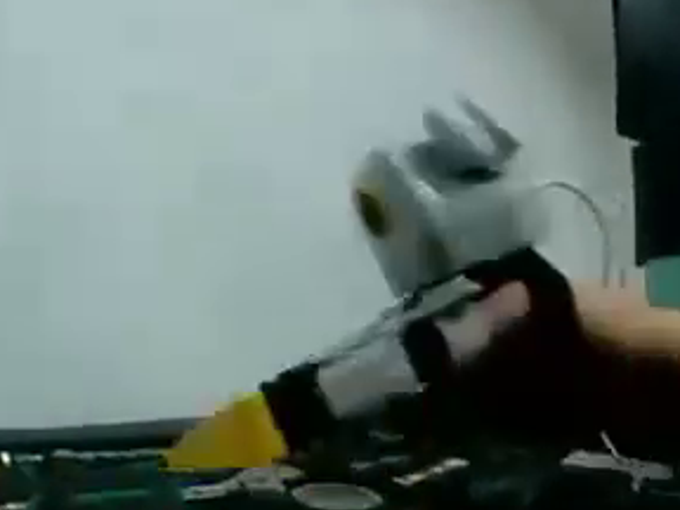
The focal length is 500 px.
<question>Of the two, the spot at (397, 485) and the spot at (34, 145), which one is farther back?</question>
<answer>Looks like the spot at (34, 145).</answer>
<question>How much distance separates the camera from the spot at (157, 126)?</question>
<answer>The depth is 67.6cm.</answer>
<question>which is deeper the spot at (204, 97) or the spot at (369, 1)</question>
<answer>The spot at (369, 1) is further away.</answer>
